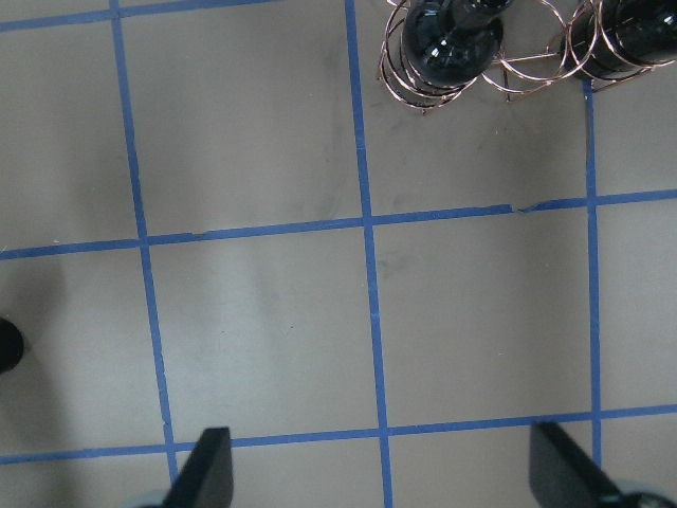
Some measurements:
After a 330 mm push forward along its pointing axis, is the end effector still shy of the bottle at (452, 37)? Reply YES or NO.
Answer:
NO.
What horizontal-and-vertical displacement aligns the gripper with the bottle at (452, 37)?
Answer:
62 mm right, 188 mm up.
